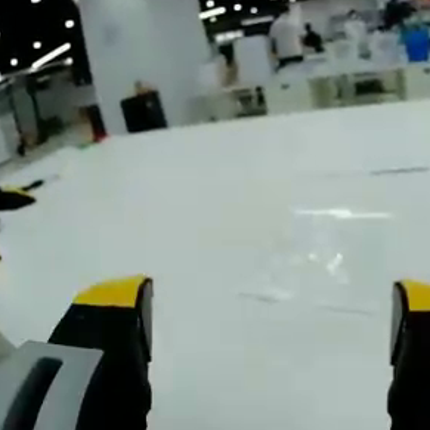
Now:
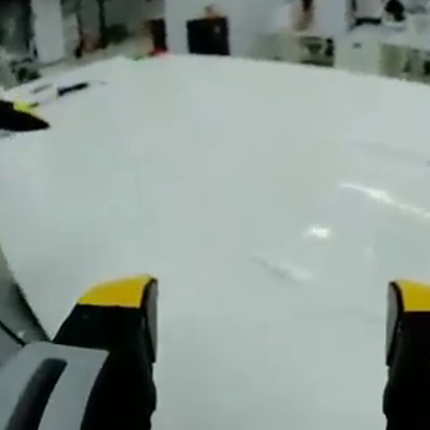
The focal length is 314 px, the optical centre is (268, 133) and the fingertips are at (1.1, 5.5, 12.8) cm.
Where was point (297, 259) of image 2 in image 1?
[274, 284]
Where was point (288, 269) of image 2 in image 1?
[269, 294]
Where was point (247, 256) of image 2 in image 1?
[230, 293]
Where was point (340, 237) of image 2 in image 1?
[309, 257]
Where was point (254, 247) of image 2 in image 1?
[234, 284]
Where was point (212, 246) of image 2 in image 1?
[196, 292]
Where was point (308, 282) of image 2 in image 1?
[290, 302]
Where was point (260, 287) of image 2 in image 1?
[249, 315]
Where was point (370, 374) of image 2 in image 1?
[370, 377]
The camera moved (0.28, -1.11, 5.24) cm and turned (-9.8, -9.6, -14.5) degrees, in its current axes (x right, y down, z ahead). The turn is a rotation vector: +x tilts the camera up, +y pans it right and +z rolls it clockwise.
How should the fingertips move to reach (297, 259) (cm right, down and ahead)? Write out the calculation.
Same point in image 1: (274, 284)
Lens distortion: too large to triangulate
Depth ≈ 33.6 cm
Right of the camera ≈ 3.3 cm
Down from the camera ≈ 14.2 cm
Offset = (right, down, depth) − fingertips = (3.3, 14.2, 33.6) − (1.1, 5.5, 12.8) = (2.2, 8.7, 20.8) cm
If I closed now, would that point be between the fingertips? no
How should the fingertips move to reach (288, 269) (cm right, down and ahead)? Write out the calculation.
Same point in image 1: (269, 294)
Lens distortion: too large to triangulate
Depth ≈ 32.1 cm
Right of the camera ≈ 2.2 cm
Down from the camera ≈ 14.9 cm
Offset = (right, down, depth) − fingertips = (2.2, 14.9, 32.1) − (1.1, 5.5, 12.8) = (1.1, 9.4, 19.3) cm
If I closed now, would that point be between the fingertips? no
